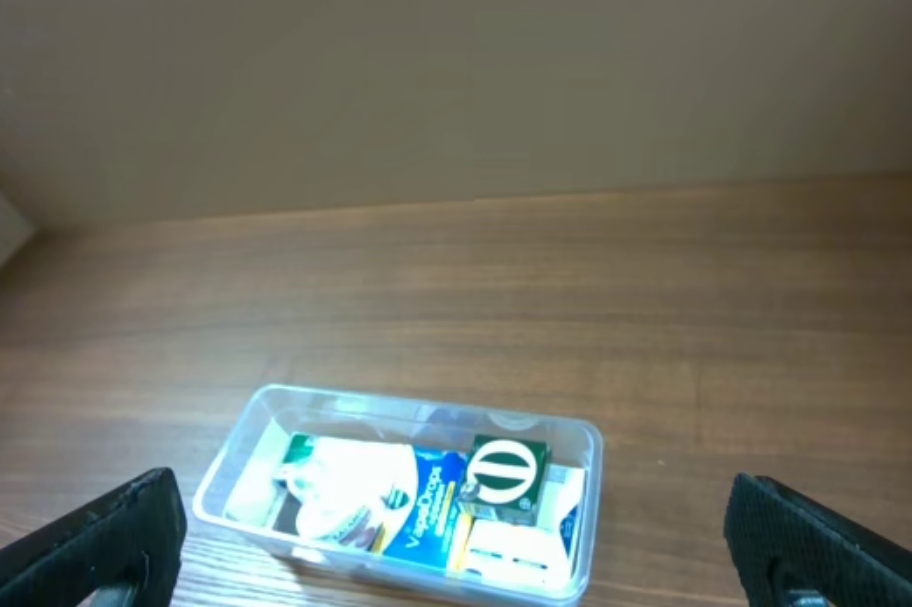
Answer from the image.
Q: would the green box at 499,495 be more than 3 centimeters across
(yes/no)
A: Yes
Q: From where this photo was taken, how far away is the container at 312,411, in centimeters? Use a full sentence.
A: The container at 312,411 is at a depth of 53.6 centimeters.
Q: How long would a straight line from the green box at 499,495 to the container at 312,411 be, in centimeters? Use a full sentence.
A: The segment joining the green box at 499,495 and the container at 312,411 has a length of 20.2 centimeters.
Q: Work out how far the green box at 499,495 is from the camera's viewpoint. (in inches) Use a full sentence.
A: From the viewpoint of this photo, the green box at 499,495 is 17.3 inches away.
